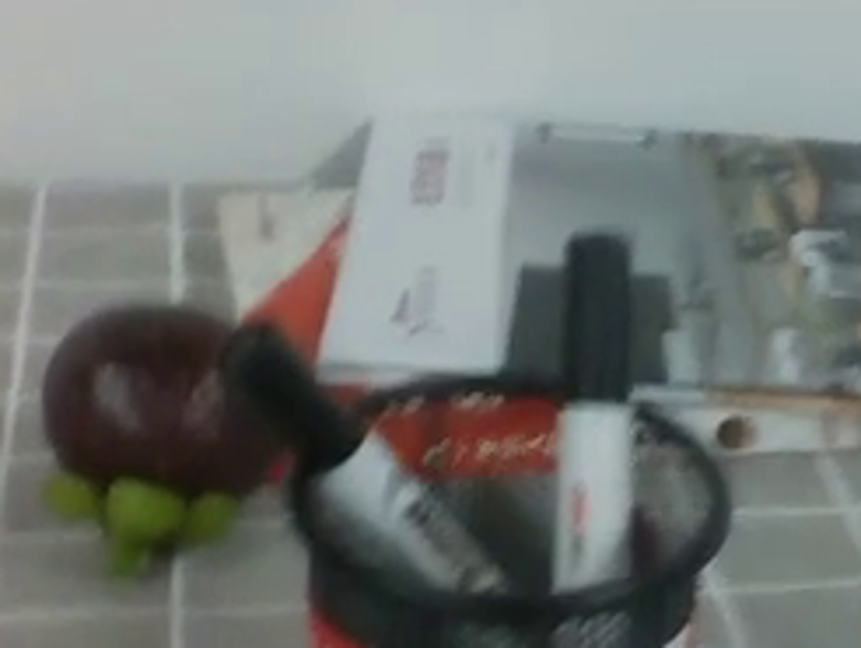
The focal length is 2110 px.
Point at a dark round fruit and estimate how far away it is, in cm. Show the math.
Location: (138, 404)
Edges: (159, 306), (159, 485)
Size in pixels = 485 − 306 = 179 px
Real size ≈ 5.0 cm
Distance = focal length × real size / size in pixels = 2110 × 5.0 / 179 = 58.9 cm
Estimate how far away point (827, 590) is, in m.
0.57
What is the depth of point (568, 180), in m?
0.75
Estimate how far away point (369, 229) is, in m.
0.71
